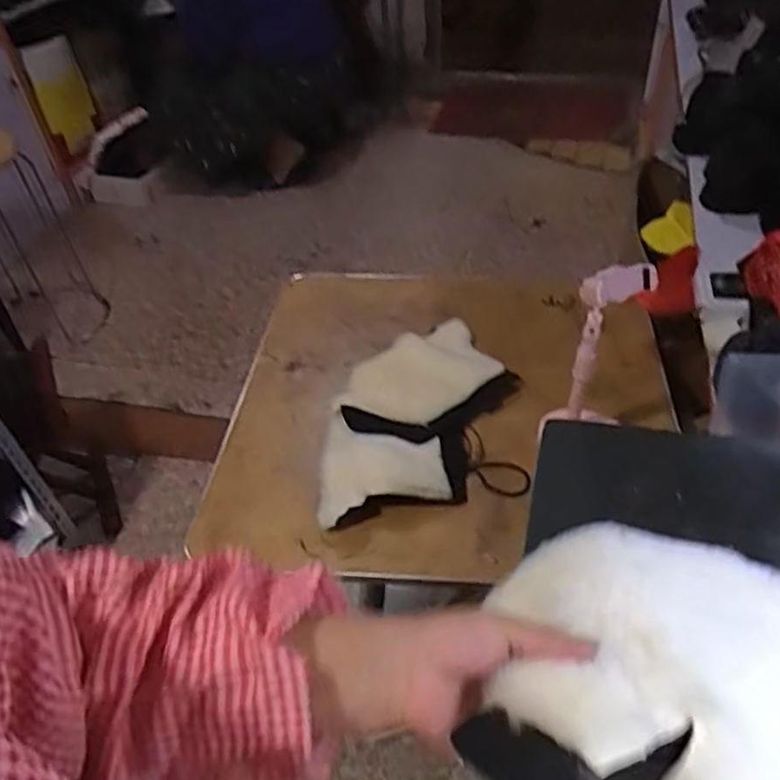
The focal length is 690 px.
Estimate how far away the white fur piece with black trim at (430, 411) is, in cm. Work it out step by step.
Edges: (452, 318), (350, 525)
Real size: about 30.6 cm
Apparent size = sqrt((452 - 350)^2 + (525 - 318)^2) = 231 px
Distance = focal length * real size / apparent size = 690 * 30.6 / 231 = 91.4 cm
